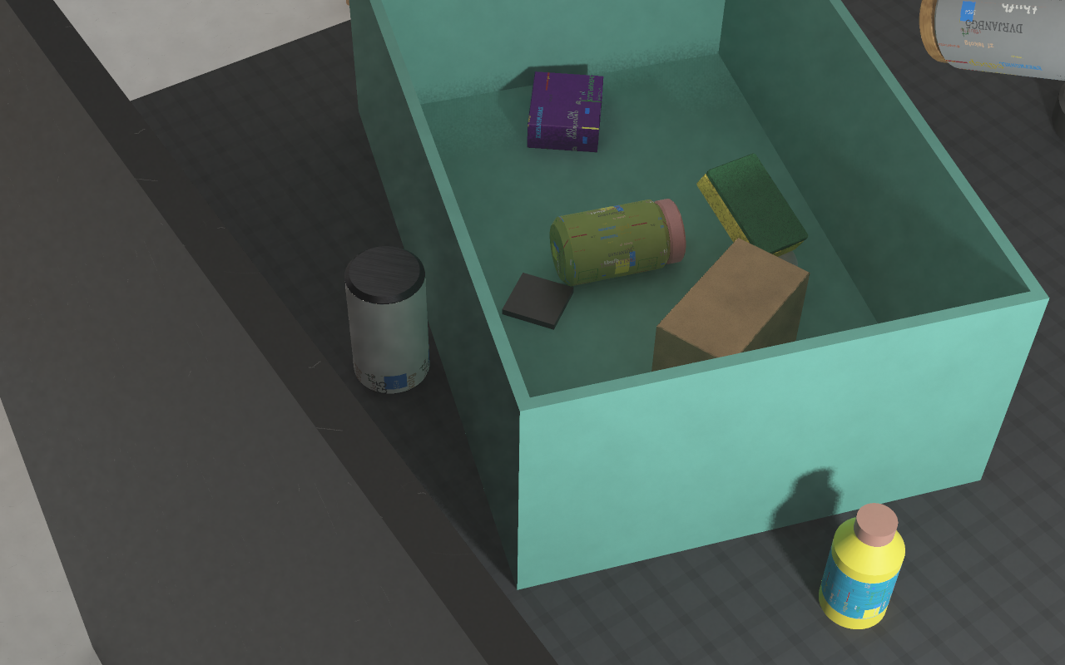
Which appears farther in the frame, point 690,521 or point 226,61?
point 226,61

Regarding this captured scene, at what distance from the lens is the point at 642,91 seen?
1.628 meters

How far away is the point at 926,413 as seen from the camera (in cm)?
120.2

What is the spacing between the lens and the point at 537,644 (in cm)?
53.6

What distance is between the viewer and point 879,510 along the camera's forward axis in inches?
45.06

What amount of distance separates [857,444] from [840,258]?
0.305 meters

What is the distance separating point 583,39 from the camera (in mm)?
1608

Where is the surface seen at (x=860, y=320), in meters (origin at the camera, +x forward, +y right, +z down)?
(1.415, 0.297, -0.011)

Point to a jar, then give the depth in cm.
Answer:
[616, 241], 139.9 cm

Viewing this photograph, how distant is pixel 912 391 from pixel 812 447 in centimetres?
8.6

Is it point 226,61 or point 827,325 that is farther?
point 226,61

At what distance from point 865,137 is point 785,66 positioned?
17.4cm

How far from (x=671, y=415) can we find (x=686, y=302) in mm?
212

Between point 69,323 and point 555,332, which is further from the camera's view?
point 555,332

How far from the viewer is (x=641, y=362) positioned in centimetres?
137.7

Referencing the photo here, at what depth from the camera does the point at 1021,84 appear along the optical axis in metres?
1.651

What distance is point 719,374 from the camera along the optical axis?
1.090 meters

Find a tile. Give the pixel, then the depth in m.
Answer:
(537, 301), 1.415 m

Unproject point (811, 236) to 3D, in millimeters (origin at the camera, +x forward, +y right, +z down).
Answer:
(1487, 265, -91)
